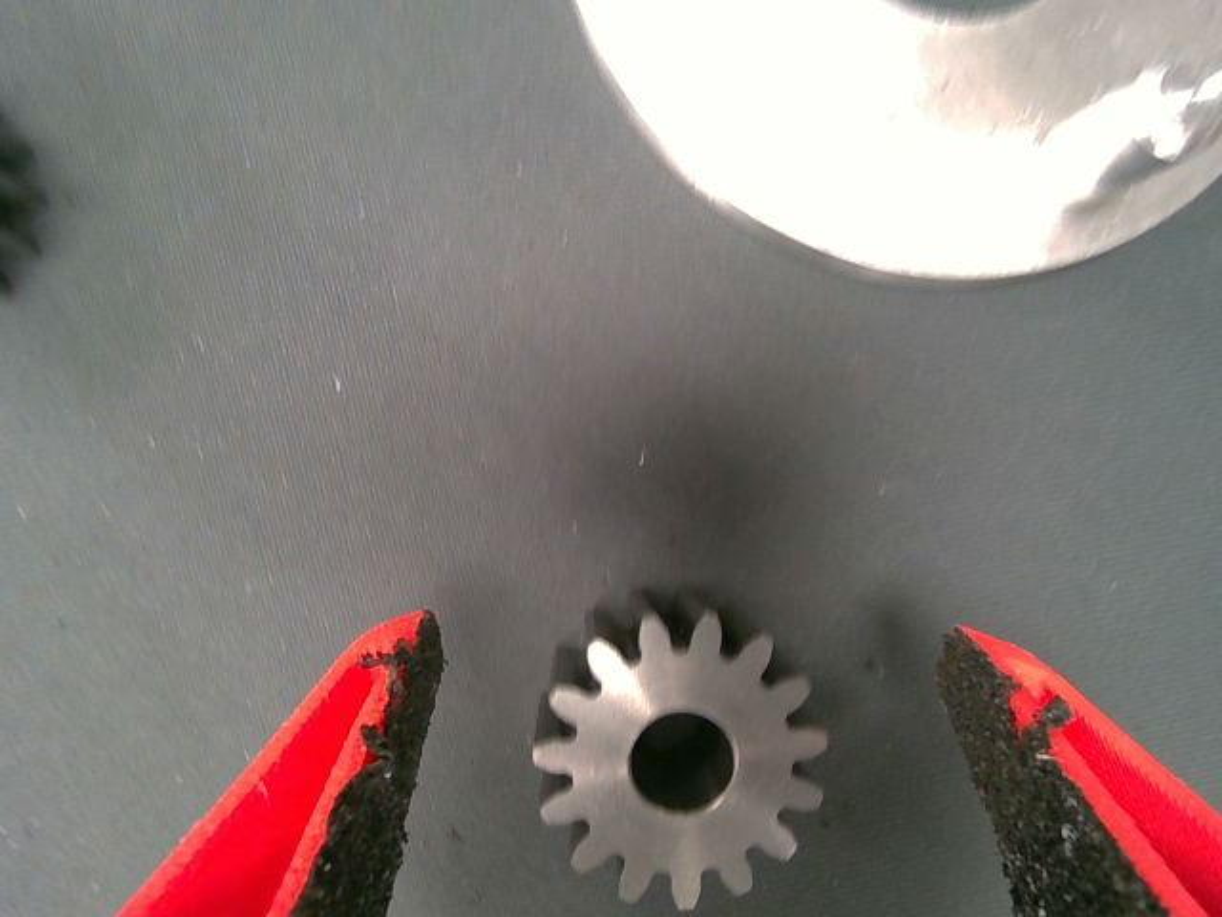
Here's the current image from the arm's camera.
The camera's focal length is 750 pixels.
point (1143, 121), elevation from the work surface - 0.029 m
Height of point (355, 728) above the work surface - 0.052 m
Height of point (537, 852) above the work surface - 0.000 m
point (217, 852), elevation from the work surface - 0.064 m
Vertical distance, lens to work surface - 0.128 m
